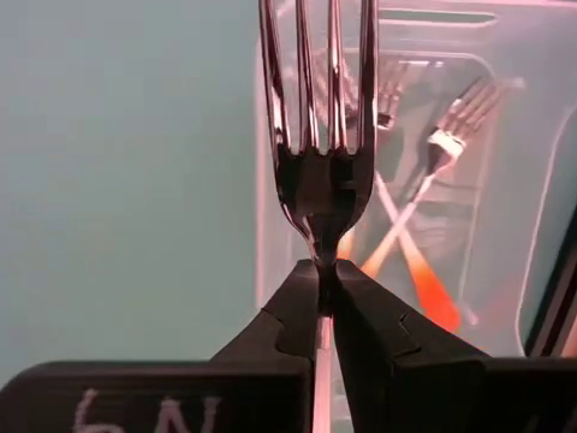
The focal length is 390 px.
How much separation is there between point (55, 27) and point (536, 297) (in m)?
0.353

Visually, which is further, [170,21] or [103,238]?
[103,238]

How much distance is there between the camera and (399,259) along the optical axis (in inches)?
10.15

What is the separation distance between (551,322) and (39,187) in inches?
14.09

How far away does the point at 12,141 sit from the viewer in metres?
0.256

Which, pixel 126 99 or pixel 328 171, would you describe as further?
pixel 126 99

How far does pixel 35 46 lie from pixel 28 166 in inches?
3.02

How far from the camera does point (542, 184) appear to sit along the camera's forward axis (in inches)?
9.49

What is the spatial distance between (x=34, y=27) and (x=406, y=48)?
0.729 feet

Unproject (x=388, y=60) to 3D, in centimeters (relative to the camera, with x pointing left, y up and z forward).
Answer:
(-5.9, 9.1, 22.6)

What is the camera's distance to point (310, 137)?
0.101 metres

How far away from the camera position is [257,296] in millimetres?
280

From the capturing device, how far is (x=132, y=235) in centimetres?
27.2

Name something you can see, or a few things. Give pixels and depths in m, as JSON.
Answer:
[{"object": "fork", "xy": [323, 187], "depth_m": 0.102}]

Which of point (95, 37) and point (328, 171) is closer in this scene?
point (328, 171)

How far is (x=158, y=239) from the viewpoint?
27.2 cm

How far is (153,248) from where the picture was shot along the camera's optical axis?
274mm

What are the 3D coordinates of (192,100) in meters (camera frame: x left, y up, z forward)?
(0.059, 0.072, 0.242)
